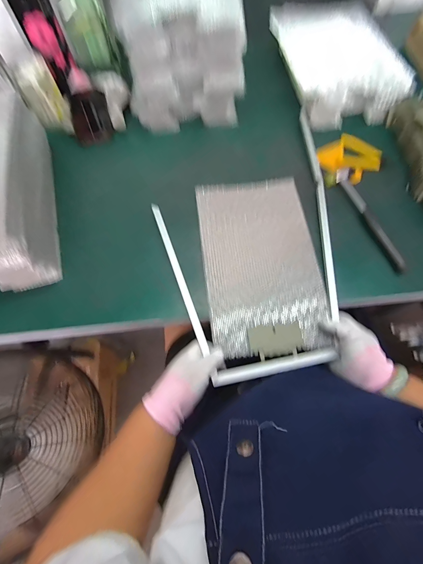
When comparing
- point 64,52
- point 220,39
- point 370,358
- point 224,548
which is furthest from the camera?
point 64,52

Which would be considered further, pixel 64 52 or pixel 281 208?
pixel 64 52

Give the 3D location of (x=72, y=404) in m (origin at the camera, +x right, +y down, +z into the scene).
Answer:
(-0.377, 0.332, 0.728)

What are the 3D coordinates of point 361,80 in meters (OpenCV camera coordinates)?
(0.335, -0.450, 0.599)

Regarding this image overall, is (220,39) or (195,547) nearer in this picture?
(195,547)

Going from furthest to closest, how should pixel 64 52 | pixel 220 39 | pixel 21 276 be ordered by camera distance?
pixel 64 52, pixel 220 39, pixel 21 276

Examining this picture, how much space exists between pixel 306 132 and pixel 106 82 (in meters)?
0.470

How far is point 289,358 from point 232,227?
257 mm

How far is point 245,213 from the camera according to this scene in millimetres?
523

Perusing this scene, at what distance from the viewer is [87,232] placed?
0.517 meters

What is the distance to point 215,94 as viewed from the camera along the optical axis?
556mm

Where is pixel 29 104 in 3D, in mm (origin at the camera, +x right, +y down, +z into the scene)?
(-386, -375, 567)

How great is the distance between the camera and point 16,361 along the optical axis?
0.715m

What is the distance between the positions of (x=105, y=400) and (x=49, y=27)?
1061mm

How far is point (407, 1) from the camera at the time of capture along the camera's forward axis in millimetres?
748

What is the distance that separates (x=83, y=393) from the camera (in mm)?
767

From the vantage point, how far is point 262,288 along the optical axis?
47.9 cm

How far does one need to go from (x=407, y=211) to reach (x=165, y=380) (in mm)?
542

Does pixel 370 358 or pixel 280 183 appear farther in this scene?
pixel 280 183

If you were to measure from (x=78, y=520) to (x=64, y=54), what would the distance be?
32.49 inches

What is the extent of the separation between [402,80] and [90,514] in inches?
36.19

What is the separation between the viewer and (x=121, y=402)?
103.2 centimetres

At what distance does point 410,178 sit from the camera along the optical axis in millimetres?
551
